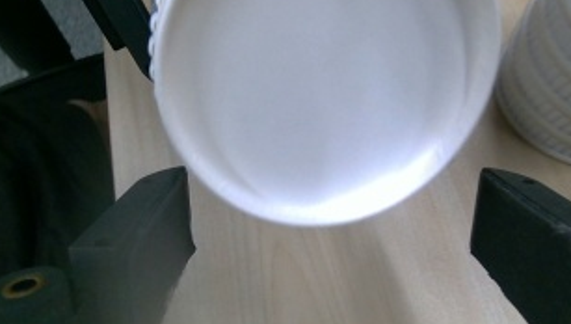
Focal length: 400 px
(1) Is the spot at (519, 118) at a shallower depth than the spot at (534, 254)? Write 1 for yes and 0 for no.
Solution: 0
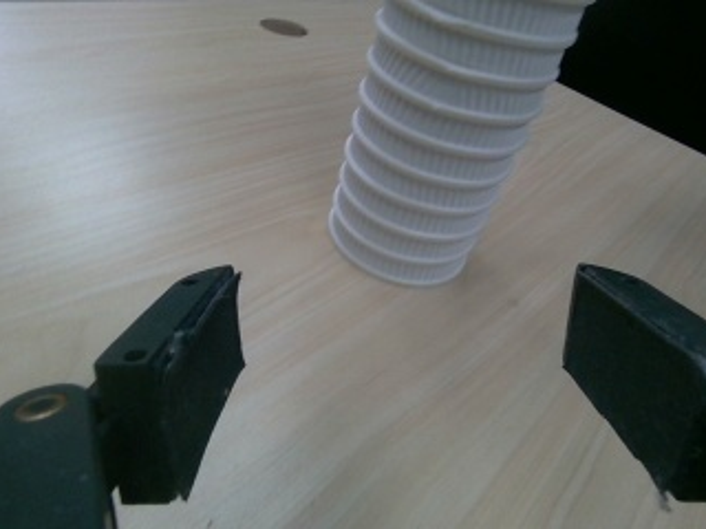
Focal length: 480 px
(2) Is the spot at (475, 135) at a shallower depth than the spot at (135, 358)? Write 1 for yes and 0 for no.
Solution: 0
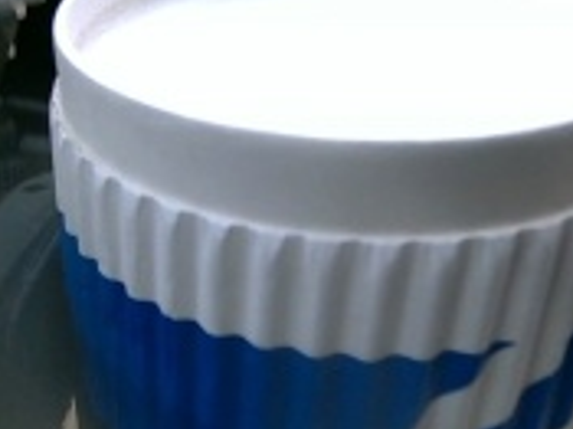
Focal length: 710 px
(3) Is the spot at (289, 8) at a shallower depth than the spot at (250, 257)? Write 1 for yes and 0 for no.
Solution: 0
